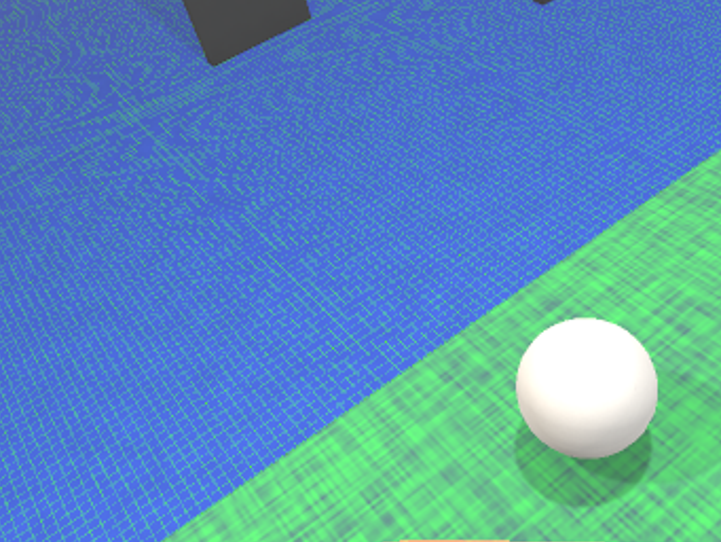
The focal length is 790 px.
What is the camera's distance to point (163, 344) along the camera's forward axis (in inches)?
62.56

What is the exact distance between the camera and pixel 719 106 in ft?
5.628

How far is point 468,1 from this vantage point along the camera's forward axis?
2.356 meters

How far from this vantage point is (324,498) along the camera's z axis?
0.258m

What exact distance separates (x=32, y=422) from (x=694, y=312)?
57.72 inches

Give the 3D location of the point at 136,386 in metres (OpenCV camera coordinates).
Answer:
(-0.419, 0.217, 1.523)

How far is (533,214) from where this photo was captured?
160.4 cm

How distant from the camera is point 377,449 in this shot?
0.875 ft

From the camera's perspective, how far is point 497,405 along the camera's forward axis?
0.878 ft

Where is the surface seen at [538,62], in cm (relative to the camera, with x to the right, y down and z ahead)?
(46.0, -53.9, 202.1)

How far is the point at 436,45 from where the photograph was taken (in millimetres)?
2205
